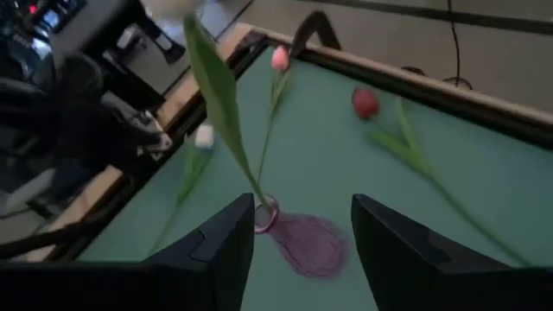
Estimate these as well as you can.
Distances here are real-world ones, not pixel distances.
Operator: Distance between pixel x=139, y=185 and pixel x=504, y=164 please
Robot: about 0.577 metres
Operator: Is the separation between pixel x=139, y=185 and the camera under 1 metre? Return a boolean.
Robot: true
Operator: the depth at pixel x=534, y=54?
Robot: about 1.154 metres
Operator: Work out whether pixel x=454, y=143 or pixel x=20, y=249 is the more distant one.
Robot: pixel x=20, y=249
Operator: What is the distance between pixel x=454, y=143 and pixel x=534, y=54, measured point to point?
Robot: about 1.263 metres
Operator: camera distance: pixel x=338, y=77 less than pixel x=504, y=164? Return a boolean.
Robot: false
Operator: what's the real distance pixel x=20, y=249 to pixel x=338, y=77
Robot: about 0.608 metres
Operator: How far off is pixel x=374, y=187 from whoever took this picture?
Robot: about 0.342 metres
